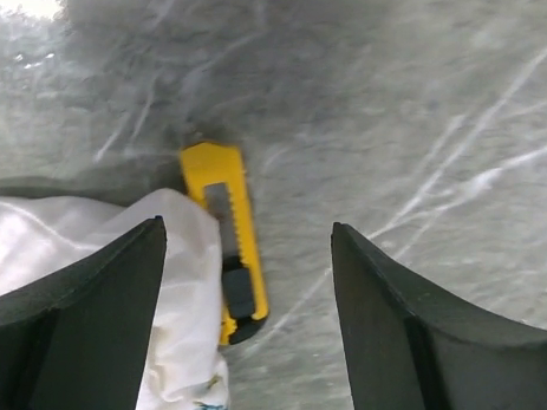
| camera-to-knife at <246, 298> distance | 8.8 in. |
| camera depth of the spot at <182, 137> | 6.9 in. |
| distance camera to the spot at <262, 316> | 9.5 in. |
| the white floral cloth at <21, 258> distance from lens | 6.5 in. |
| camera range to the spot at <546, 66> | 7.5 in. |
| the spot at <514, 408> z-depth | 1.9 in. |
